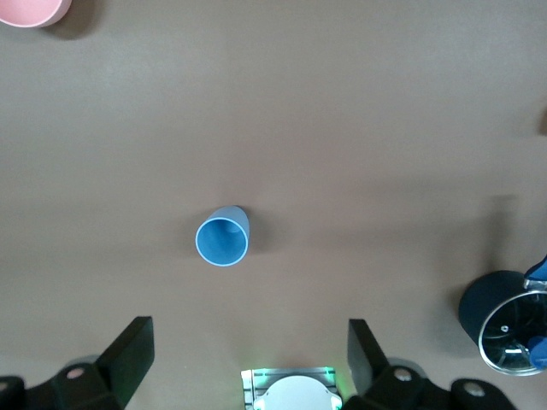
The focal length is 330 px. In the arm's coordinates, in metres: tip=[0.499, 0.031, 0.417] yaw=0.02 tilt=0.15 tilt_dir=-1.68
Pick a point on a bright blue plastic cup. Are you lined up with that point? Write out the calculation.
Bright blue plastic cup: pixel (223, 235)
Where the gripper would land: (271, 176)
Error right in the image ≈ -0.084 m
Error up in the image ≈ -0.099 m
Image right, in the arm's axes = (cos(yaw), sin(yaw)) = (cos(0.02), sin(0.02)) = (1.000, 0.020)
Image up, in the arm's axes = (-sin(yaw), cos(yaw)) = (-0.020, 1.000)
Move = error right × image right + error up × image up = -0.084 × (1.000, 0.020) + (-0.099) × (-0.020, 1.000) = (-0.082, -0.101) m
New position = tip + move = (0.499, 0.031) + (-0.082, -0.101) = (0.417, -0.070) m
Distance to move = √((-0.082)² + (-0.101)²) = 0.130 m
Lined up (within 0.02 m)? 0.130 ≥ 0.02, so no
